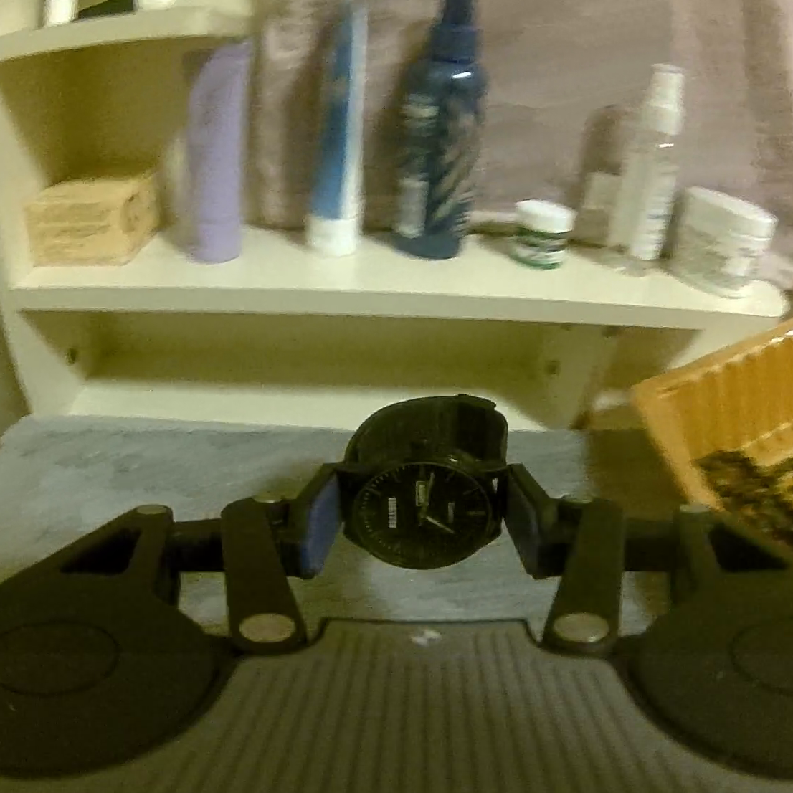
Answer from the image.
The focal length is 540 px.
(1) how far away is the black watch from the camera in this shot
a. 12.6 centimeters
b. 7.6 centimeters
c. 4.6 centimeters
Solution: a. 12.6 centimeters
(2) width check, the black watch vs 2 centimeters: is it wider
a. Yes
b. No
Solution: a. Yes
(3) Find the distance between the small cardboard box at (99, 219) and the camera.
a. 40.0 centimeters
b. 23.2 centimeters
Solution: b. 23.2 centimeters
